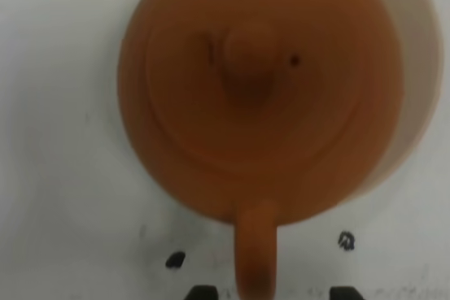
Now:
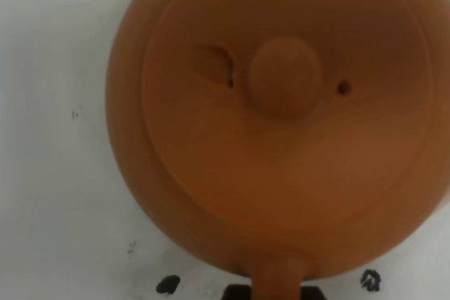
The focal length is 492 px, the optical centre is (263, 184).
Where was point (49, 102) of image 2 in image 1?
[66, 111]
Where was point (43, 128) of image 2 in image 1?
[62, 133]
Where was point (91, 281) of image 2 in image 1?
[109, 262]
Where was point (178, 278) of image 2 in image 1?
[183, 253]
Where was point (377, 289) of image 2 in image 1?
[352, 247]
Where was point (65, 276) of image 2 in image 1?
[87, 260]
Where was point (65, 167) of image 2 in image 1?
[82, 166]
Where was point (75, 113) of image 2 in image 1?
[88, 119]
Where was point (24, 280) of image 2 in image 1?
[52, 267]
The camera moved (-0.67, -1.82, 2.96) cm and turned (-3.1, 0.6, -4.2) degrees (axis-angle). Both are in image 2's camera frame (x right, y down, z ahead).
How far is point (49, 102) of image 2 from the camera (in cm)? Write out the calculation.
In image 1: (66, 111)
Lens distortion: small
Without the rotation = (66, 111) rotated by (3.1, -0.6, 4.2) degrees = (65, 68)
Parallax in y = 68 - 102 = -34 px
Pixels from centre = 68 - 184 = -116 px
Depth = (focal length × move down - pixels from centre × move ahead) / parallax = (492 × (-1.82) - (-116) × 2.96) / (-34) = (-895.44 - (-343.36)) / (-34) = -552.08 / (-34) = 16.2 cm
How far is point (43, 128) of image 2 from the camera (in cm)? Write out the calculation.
In image 1: (62, 133)
Lens distortion: small
Without the rotation = (62, 133) rotated by (3.1, -0.6, 4.2) degrees = (60, 91)
Parallax in y = 91 - 128 = -37 px
Pixels from centre = 91 - 184 = -93 px
Depth = (focal length × move down - pixels from centre × move ahead) / parallax = (492 × (-1.82) - (-93) × 2.96) / (-37) = (-895.44 - (-275.28)) / (-37) = -620.16 / (-37) = 16.8 cm
